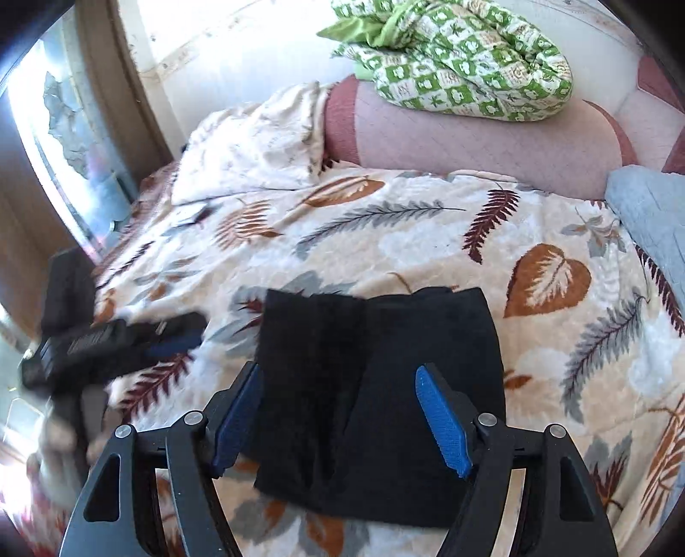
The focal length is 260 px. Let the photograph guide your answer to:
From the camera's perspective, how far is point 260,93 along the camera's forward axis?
71.8 cm

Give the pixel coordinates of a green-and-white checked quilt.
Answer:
(462, 56)

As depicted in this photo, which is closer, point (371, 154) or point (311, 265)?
point (311, 265)

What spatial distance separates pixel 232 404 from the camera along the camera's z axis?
3.24 inches

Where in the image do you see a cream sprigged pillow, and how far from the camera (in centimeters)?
(257, 150), 47.0 centimeters

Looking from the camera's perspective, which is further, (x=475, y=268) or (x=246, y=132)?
(x=246, y=132)

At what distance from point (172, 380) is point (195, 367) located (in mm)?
36

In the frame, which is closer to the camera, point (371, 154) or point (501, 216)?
point (501, 216)

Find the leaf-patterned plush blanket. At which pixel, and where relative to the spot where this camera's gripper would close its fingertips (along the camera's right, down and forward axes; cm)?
(428, 240), offset (11.8, -11.0, 20.1)

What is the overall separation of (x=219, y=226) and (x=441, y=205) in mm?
398

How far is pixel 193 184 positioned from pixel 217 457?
0.642m

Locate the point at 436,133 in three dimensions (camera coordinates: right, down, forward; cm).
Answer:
(19.4, -32.0, 42.2)

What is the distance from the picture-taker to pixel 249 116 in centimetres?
53.2

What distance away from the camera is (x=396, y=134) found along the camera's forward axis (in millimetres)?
456

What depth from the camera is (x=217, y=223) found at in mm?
464

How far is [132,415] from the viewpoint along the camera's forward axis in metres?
0.220

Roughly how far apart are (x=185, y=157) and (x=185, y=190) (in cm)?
12.8

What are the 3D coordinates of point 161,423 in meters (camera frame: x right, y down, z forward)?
(-0.194, 0.140, 0.216)

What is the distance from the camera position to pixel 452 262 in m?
0.297

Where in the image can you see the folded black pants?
[376,399]

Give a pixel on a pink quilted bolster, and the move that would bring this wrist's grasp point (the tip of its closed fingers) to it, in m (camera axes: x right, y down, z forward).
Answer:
[470, 141], offset (0.258, -0.339, 0.275)

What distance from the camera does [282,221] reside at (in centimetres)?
40.7
